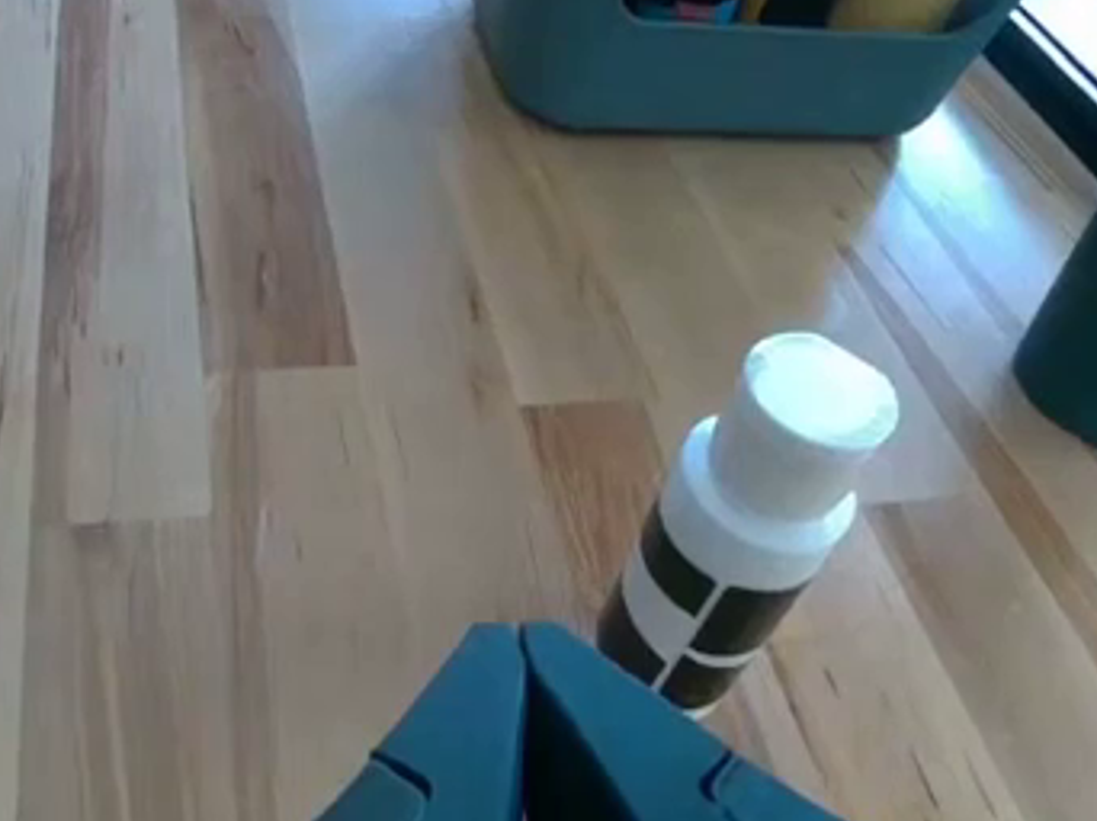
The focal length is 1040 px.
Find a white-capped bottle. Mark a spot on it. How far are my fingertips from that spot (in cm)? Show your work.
Where the fingertips would meet: pixel (536, 658), depth: about 10.9 cm
White-capped bottle: pixel (752, 514), depth: about 18.5 cm
Ahead = object depth - fingertip depth = 18.5 - 10.9 = 7.6 cm
Right of the fingertips: about 4.6 cm
Down from the fingertips: about -1.2 cm
Total distance = sqrt(ahead^2 + right^2 + down^2) = sqrt(7.6^2 + 4.6^2 + (-1.2)^2) = 9.0 cm
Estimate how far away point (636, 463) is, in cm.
29.3
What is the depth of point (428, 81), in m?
0.401
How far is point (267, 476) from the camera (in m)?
0.273
